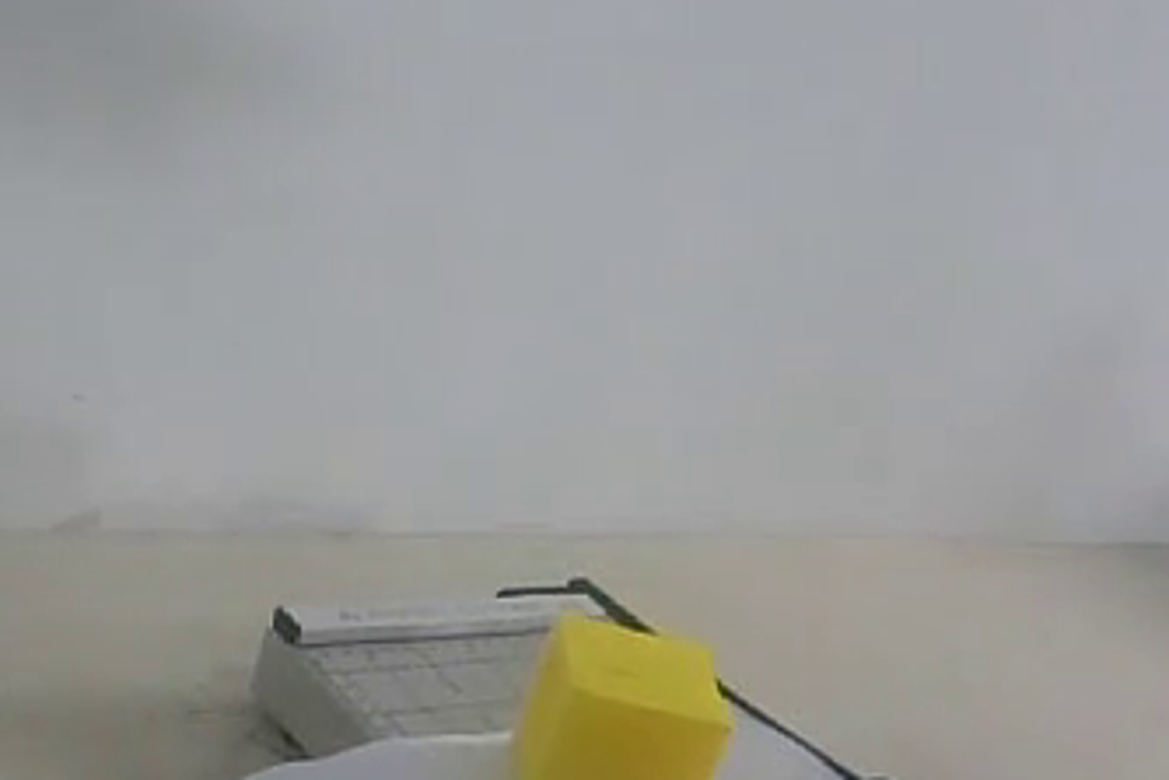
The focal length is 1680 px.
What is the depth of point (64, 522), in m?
0.760
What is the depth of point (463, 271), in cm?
81.6
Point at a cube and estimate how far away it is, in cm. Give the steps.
Position in the image: (624, 725)
Opposite edges: (524, 713), (718, 760)
Apparent span = sqrt((718 - 524)**2 + (760 - 713)**2) = 200 px
Real span ~ 7.4 cm
Distance = focal length * real span / apparent span = 1680 * 7.4 / 200 = 62.2 cm
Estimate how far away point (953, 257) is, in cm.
102.8
